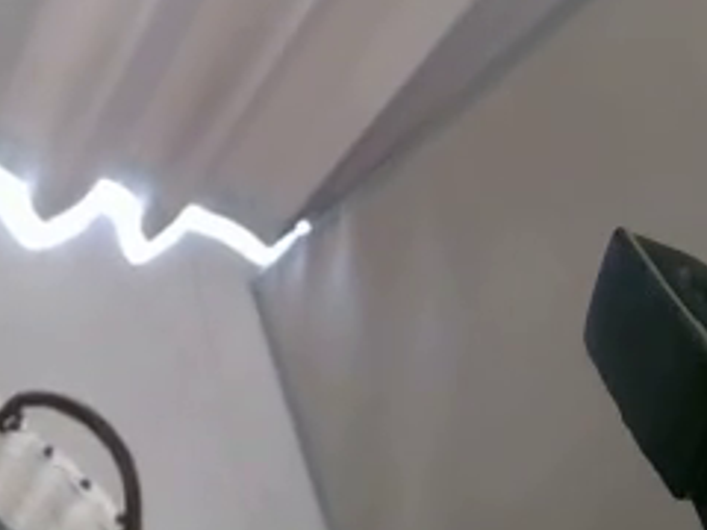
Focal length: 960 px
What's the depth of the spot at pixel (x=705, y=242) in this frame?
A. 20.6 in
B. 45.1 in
B. 45.1 in
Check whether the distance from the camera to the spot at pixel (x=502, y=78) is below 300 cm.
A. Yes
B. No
A. Yes
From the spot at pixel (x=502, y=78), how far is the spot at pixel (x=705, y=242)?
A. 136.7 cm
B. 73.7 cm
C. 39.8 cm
C. 39.8 cm
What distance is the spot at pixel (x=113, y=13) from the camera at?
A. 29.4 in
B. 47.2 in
B. 47.2 in
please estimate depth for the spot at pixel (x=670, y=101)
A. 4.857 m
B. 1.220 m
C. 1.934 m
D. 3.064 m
B. 1.220 m
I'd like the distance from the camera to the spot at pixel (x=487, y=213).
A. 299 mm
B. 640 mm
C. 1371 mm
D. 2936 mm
C. 1371 mm
